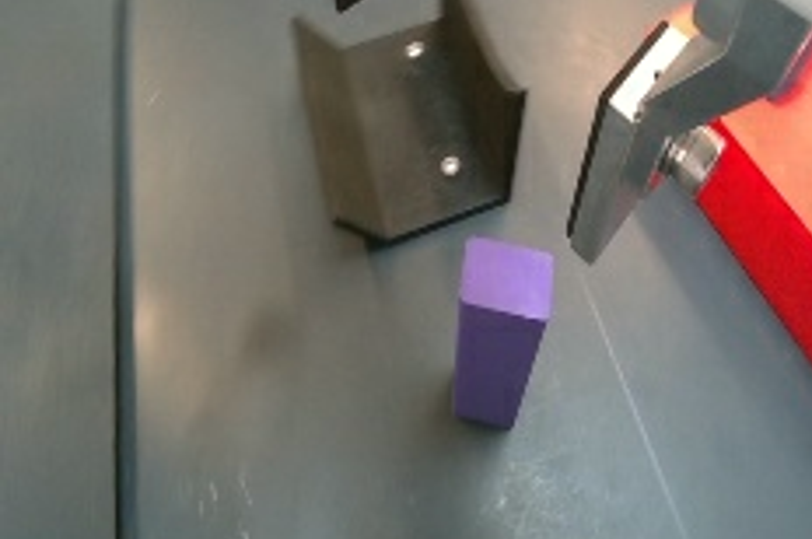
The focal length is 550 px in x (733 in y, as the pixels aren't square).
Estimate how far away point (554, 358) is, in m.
0.29
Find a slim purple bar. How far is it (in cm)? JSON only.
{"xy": [505, 292], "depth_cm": 19.5}
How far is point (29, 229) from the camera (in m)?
0.28
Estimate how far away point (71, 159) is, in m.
0.31
